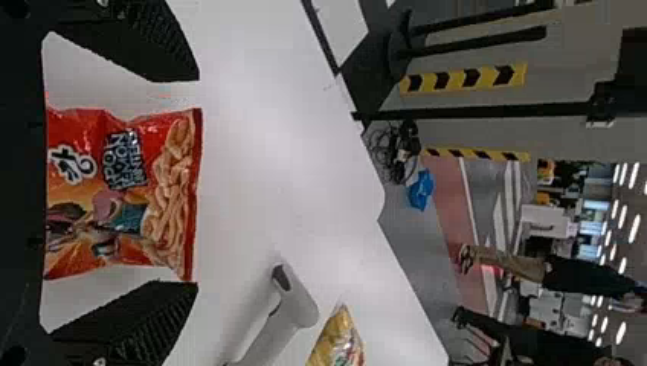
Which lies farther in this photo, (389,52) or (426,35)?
(426,35)

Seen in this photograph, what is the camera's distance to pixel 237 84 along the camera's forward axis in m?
0.414

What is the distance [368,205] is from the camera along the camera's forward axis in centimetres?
69.6

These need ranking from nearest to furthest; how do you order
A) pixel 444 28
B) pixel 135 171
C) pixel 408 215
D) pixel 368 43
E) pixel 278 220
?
1. pixel 135 171
2. pixel 278 220
3. pixel 368 43
4. pixel 444 28
5. pixel 408 215

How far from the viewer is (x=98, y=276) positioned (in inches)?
12.25

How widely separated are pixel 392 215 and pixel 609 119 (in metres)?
1.520

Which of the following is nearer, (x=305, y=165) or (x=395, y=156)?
(x=305, y=165)

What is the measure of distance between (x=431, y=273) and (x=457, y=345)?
5.647ft

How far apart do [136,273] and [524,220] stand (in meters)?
10.070

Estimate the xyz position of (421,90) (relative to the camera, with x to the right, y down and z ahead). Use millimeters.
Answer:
(692, -641, 2328)

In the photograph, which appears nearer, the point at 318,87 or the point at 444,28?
the point at 318,87

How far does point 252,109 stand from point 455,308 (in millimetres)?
4549

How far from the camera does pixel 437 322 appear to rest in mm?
3692

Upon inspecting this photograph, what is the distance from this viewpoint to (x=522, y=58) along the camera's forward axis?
2.013 meters

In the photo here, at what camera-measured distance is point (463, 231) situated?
4.210m

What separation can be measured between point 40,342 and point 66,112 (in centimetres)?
19.0

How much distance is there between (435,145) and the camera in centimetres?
262.1

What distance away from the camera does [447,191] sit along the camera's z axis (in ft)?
11.595

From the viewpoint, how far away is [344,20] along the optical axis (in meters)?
1.810

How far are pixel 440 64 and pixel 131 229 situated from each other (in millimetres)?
2456

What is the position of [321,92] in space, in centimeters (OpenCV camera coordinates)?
(-0.4, -14.5, 53.9)

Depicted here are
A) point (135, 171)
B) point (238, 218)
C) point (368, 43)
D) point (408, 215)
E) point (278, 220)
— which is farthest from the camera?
point (408, 215)

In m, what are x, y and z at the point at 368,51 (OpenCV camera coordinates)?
(0.277, -0.808, 2.041)
